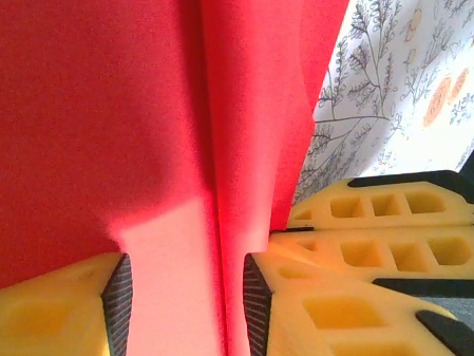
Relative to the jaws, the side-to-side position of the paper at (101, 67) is 15 mm left.
